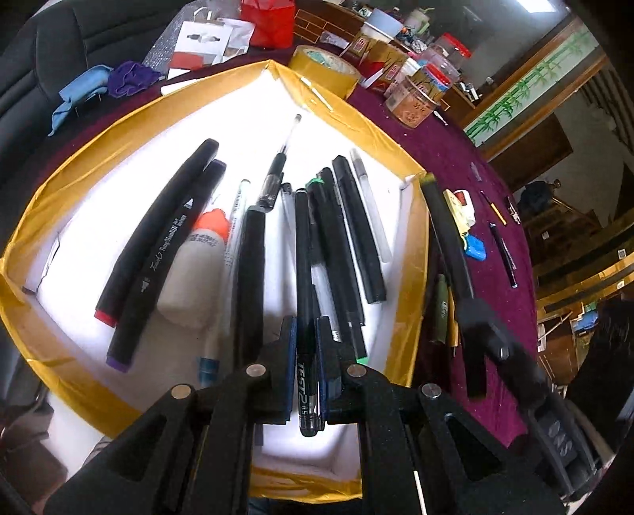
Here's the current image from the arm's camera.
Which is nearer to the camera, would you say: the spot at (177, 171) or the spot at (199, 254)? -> the spot at (199, 254)
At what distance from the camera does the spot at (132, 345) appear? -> 89 mm
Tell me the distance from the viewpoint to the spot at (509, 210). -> 571 mm
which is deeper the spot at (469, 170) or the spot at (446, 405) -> the spot at (469, 170)
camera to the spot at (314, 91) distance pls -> 223 mm
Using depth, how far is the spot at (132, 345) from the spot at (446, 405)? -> 130 mm
